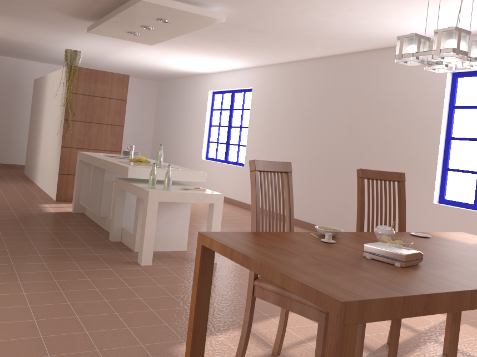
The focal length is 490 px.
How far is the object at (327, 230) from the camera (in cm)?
236.4
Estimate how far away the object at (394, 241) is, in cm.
220.2
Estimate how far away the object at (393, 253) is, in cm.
196.2
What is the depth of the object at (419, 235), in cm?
267.3
